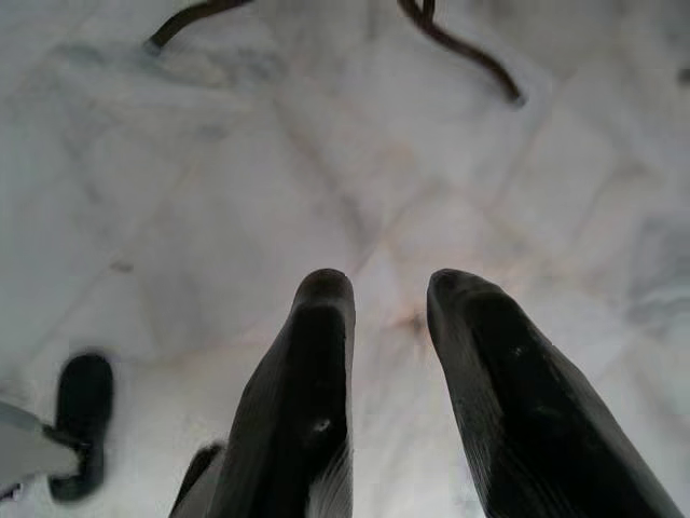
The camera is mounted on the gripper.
Which is farther away in this picture, the surface at (477, 464) or the surface at (93, 303)?
Answer:
the surface at (93, 303)
Estimate how far from the lens the surface at (391, 292) is. Roughly is fine. Write numbers in words.
Answer:
sixty-eight centimetres
The surface at (96, 375) or the surface at (406, 48): which one is farther away from the camera?
Answer:
the surface at (406, 48)
How far away does the surface at (390, 126) sit from the point where this was shot? Roughly is fine. Write numbers in words.
Answer:
seventy-six centimetres
